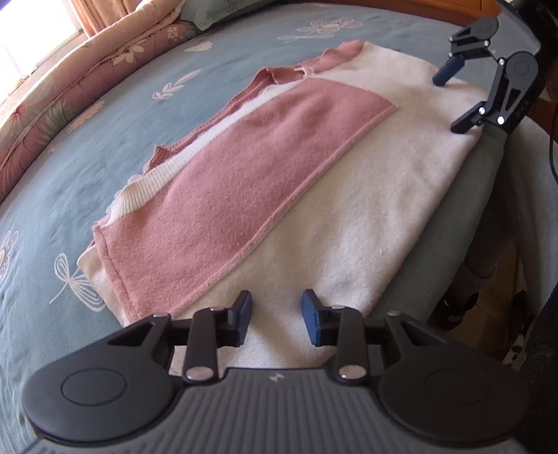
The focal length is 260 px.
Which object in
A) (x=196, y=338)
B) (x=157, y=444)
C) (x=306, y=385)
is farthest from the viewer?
(x=196, y=338)

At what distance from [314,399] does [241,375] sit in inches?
0.76

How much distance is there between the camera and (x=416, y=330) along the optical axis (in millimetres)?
78

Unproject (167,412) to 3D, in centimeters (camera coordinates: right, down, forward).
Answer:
(-2.4, 3.8, 4.3)

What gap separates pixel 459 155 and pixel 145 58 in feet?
3.04

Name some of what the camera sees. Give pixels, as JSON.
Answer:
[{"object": "blue flower-printed bedsheet", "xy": [87, 157]}, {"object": "pink-and-cream fleecy knit sweater", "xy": [279, 182]}]

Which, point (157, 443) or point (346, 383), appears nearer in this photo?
point (157, 443)

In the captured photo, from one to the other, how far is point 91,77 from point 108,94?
0.10 metres

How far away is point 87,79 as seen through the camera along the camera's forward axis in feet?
1.79

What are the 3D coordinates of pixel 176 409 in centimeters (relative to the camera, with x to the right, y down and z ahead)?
(-2.2, 3.8, 4.5)

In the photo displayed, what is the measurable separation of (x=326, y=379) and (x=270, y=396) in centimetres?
1.5

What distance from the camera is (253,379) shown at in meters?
0.06

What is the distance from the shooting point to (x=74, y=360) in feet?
0.17

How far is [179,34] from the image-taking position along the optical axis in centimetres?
66.5

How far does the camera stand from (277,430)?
0.135 ft

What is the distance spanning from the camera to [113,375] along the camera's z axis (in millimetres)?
50

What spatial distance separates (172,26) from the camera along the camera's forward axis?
0.63 m

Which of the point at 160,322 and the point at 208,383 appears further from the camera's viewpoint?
the point at 160,322
